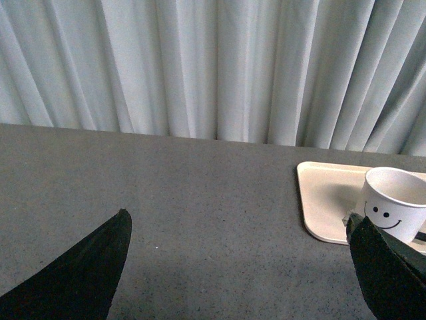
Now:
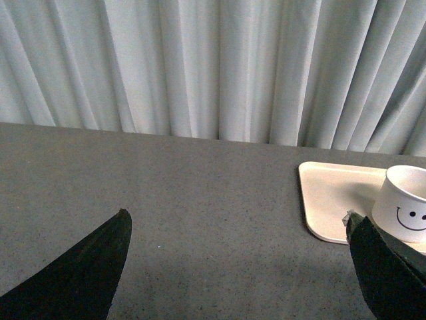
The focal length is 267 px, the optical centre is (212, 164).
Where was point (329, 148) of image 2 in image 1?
[327, 148]
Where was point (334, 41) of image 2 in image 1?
[332, 41]
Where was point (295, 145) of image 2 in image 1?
[293, 144]
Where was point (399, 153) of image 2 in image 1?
[398, 152]
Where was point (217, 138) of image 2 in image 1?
[216, 138]
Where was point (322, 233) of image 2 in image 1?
[320, 233]
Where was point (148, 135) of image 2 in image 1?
[146, 136]
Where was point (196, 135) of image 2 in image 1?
[194, 135]
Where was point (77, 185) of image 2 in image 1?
[75, 186]
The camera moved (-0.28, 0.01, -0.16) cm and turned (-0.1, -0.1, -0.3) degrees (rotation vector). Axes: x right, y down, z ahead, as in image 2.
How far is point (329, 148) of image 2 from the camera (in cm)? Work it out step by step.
Same point in image 1: (327, 148)
Lens distortion: small
Corrected for the turn = (327, 148) rotated by (0.1, 0.1, 0.3) degrees = (328, 148)
Shift in x = 328 - 329 = -1 px, too small to triangulate
Depth by eye ~ 66.6 cm
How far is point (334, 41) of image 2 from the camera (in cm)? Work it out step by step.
Same point in image 1: (332, 41)
Lens distortion: small
Corrected for the turn = (332, 41) rotated by (0.1, 0.1, 0.3) degrees = (333, 41)
Shift in x = 333 - 334 = -1 px, too small to triangulate
Depth by eye ~ 54.0 cm
